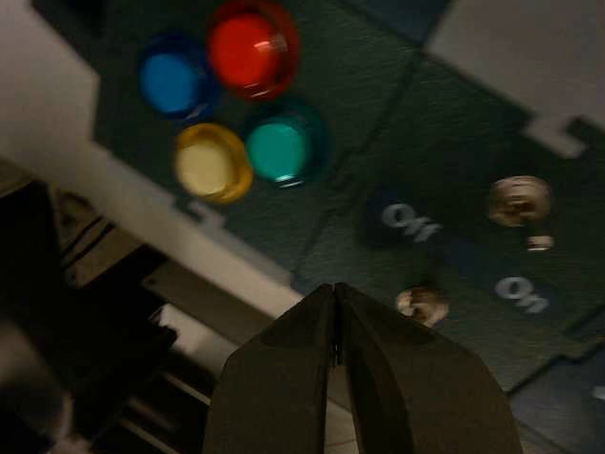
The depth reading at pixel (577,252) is 13.0 cm.
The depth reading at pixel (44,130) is 31.8 cm.
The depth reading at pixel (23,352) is 28.4 cm.
